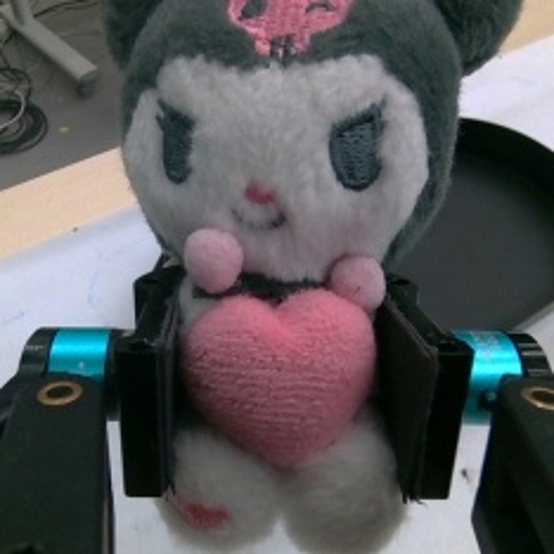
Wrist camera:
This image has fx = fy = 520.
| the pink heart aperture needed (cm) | 2.7 |
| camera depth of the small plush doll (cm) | 6.0 |
